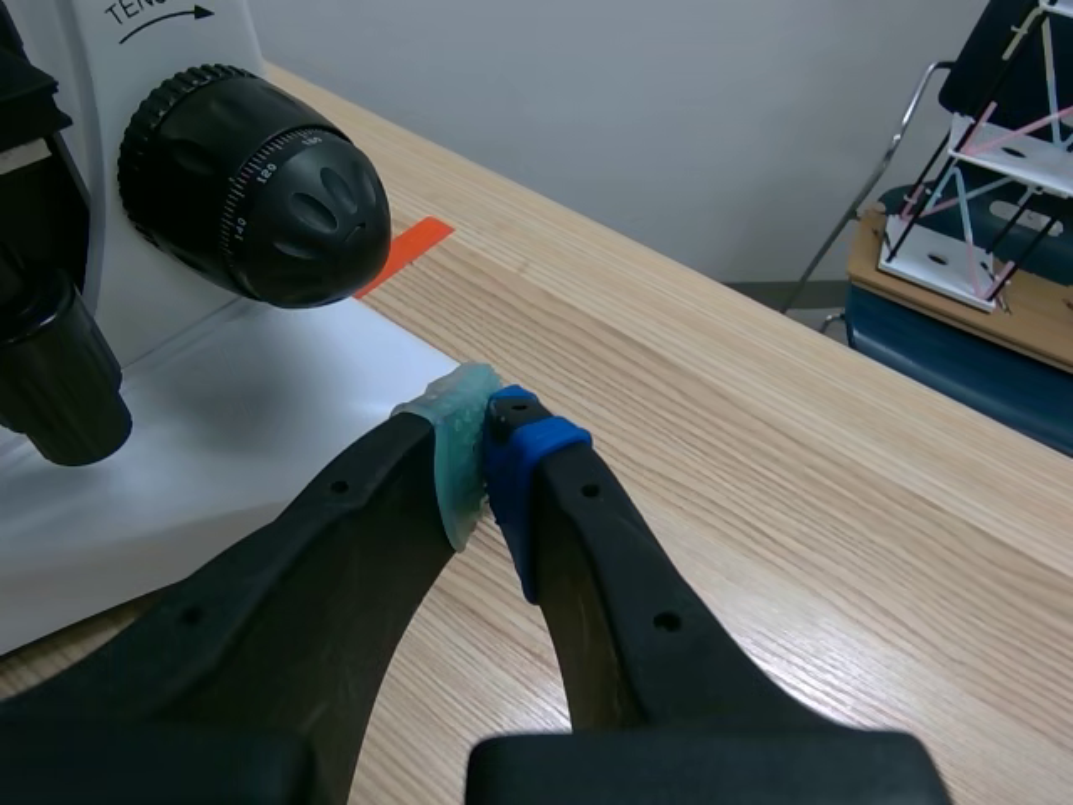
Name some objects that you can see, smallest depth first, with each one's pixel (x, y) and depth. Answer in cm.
1. white machine: [233, 228], 15.9 cm
2. orange tape strip: [430, 232], 38.6 cm
3. blue chair: [1023, 99], 74.4 cm
4. blue chair: [1033, 398], 86.8 cm

